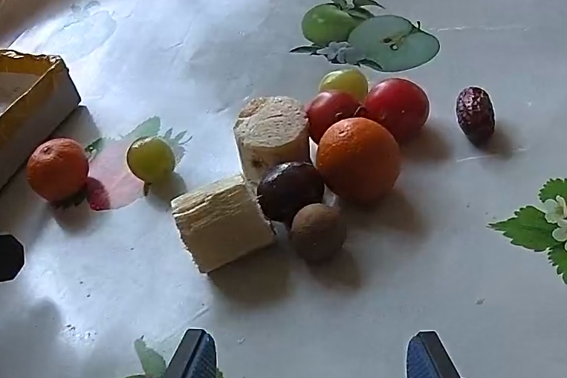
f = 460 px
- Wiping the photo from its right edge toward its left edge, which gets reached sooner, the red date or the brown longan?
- the red date
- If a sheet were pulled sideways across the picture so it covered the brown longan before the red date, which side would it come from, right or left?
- left
